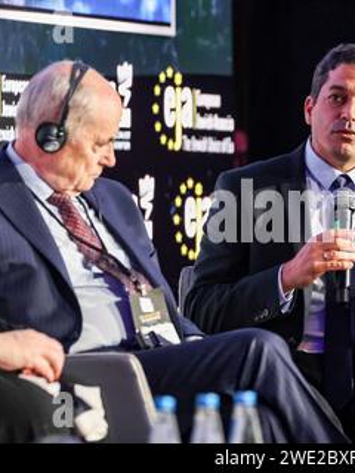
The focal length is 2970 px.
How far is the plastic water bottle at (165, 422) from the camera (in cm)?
529.4
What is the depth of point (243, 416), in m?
5.549
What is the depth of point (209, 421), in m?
5.393
